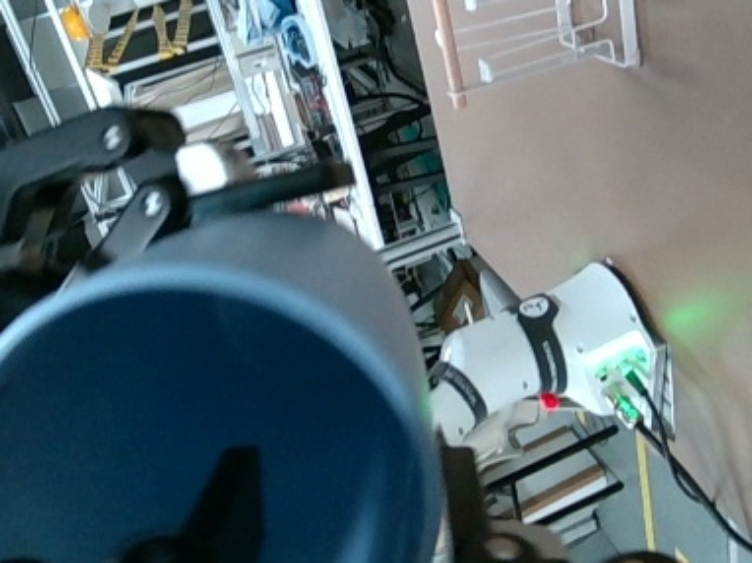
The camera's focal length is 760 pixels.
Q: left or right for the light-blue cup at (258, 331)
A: left
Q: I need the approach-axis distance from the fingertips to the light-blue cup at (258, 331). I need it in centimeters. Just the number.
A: 4.8
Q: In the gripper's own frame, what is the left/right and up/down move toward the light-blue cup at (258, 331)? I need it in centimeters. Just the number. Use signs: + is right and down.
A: -2.6, -2.1
